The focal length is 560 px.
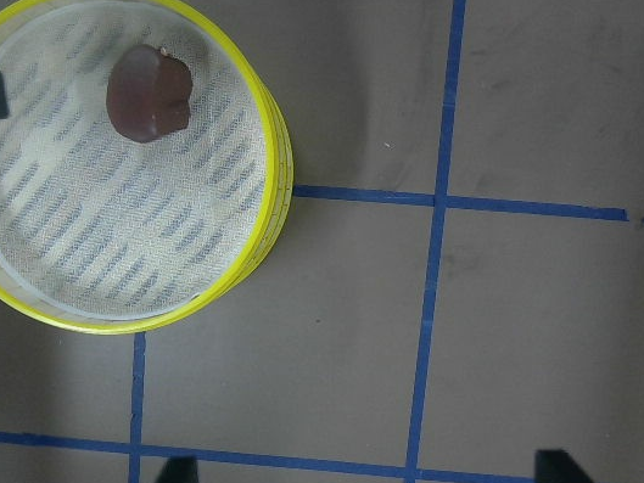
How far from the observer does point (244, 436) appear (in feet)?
1.61

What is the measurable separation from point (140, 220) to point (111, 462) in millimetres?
249

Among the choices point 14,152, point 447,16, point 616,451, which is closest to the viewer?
point 14,152

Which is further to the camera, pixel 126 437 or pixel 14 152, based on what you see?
pixel 126 437

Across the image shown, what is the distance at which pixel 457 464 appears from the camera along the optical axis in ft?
1.59

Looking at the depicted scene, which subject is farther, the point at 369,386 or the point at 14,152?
the point at 369,386

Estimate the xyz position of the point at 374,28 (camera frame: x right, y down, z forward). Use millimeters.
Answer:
(42, -170, 451)

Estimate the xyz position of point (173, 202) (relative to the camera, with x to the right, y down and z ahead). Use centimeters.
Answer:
(-10.1, -2.7, 38.4)

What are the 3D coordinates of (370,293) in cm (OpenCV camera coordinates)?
(4.1, 4.4, 47.3)

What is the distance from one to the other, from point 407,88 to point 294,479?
35.0 cm

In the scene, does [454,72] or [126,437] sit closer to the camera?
[454,72]

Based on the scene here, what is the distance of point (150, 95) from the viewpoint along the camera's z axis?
0.34 metres

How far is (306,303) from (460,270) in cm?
13.3

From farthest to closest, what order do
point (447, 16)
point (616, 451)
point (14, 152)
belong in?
point (616, 451) > point (447, 16) > point (14, 152)

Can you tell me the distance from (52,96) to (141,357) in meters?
0.23

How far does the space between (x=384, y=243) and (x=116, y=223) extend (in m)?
0.21

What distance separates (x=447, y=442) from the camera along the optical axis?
0.48 metres

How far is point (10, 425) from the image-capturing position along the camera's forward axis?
499mm

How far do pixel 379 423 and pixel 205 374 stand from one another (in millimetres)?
157

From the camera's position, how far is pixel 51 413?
0.50 meters

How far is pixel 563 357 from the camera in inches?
18.59

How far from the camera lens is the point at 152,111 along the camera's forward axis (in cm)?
34.3

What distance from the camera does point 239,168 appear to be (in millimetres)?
380
